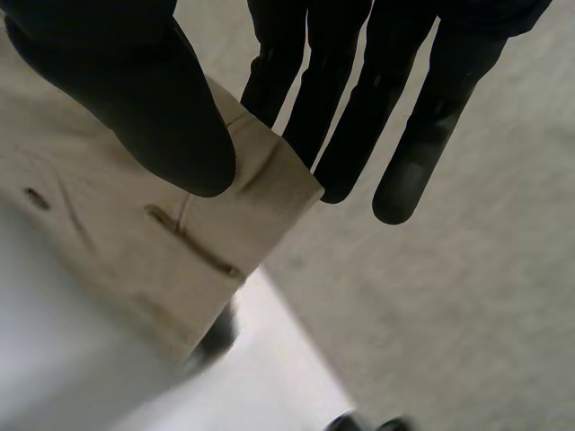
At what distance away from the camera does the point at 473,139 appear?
1.961ft

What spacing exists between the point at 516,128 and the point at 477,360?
1.298ft

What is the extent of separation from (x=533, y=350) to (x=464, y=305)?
0.396 ft

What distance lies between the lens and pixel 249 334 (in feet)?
1.602

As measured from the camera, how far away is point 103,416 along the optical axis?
275 mm

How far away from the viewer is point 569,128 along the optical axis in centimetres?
54.9

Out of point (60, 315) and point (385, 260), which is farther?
point (385, 260)

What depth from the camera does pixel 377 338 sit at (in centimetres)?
66.5

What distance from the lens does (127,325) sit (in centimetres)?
34.3

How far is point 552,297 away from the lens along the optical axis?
1.841 feet

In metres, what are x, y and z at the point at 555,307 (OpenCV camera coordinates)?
(0.434, 0.152, 0.560)

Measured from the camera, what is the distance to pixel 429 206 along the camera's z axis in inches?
24.58

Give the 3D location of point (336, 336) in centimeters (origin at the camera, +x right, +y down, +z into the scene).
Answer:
(10.2, 24.3, 69.3)

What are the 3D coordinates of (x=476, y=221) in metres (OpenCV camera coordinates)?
(0.327, 0.015, 0.599)

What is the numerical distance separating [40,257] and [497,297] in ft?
2.126

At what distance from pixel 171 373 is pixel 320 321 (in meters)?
0.403

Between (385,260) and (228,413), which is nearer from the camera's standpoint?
(228,413)

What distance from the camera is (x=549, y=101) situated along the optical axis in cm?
55.7

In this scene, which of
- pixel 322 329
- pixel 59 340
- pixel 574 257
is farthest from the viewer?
pixel 322 329

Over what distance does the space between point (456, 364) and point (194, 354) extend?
1.556ft

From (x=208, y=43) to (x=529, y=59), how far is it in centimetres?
62.0

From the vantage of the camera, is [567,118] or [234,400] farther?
[567,118]

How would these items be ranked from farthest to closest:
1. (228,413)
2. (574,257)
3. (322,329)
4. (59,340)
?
(322,329)
(574,257)
(228,413)
(59,340)
